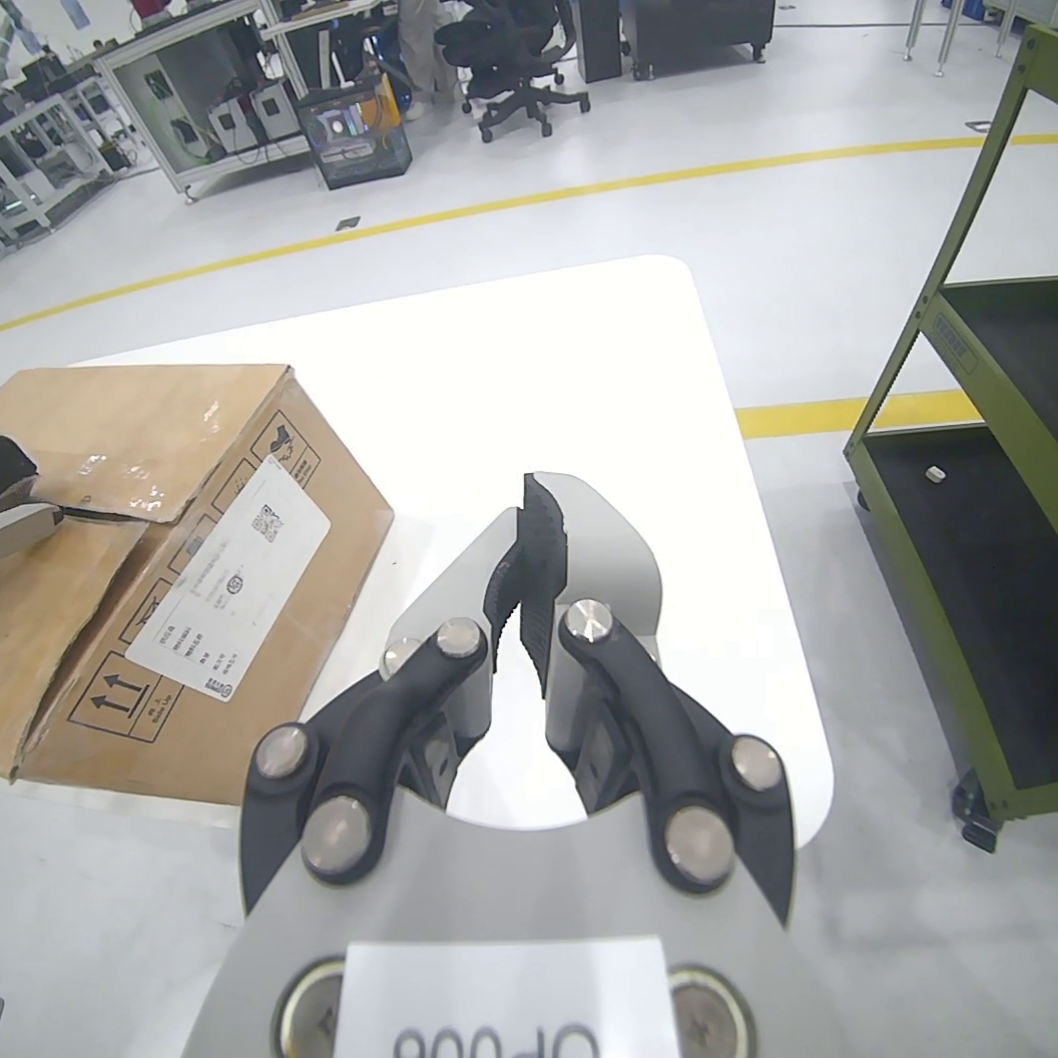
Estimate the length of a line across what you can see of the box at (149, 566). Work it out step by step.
True size ~ 23.8 cm
Edges: (77, 783), (217, 365)
Size in the image = sqrt((217 - 77)**2 + (783 - 365)**2) = 441 px
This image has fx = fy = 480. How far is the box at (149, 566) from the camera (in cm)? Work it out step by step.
Distance = focal length * true size / size in the image = 480 * 23.8 / 441 = 25.9 cm
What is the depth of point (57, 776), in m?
0.191
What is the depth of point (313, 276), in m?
2.087
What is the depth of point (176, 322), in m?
2.117
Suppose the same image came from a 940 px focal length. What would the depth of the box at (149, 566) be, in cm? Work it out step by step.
Distance = focal length * true size / size in the image = 940 * 23.8 / 441 = 50.7 cm
